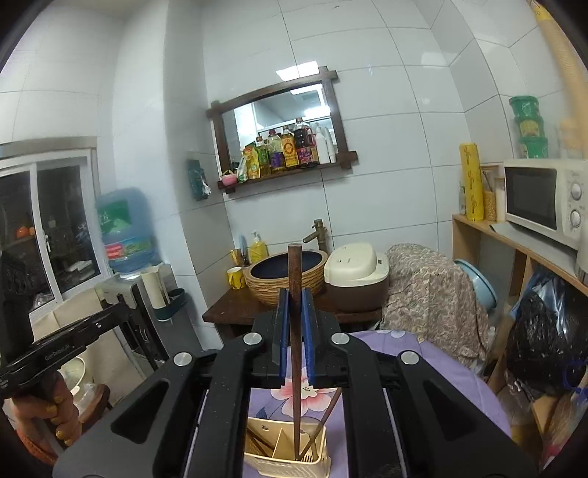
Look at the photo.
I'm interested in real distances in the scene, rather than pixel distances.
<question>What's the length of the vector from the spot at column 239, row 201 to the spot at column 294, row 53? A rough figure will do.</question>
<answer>Just about 955 millimeters.</answer>
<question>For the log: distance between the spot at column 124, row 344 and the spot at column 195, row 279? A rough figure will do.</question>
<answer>roughly 626 millimeters</answer>
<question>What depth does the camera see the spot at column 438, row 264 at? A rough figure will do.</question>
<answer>738 millimeters or so.</answer>
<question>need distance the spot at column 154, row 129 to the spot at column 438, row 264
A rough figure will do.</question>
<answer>They're about 1380 millimeters apart.</answer>
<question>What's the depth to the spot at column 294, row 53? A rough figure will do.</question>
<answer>Its depth is about 979 millimeters.</answer>
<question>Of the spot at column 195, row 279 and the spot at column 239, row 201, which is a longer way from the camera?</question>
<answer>Looks like the spot at column 239, row 201.</answer>
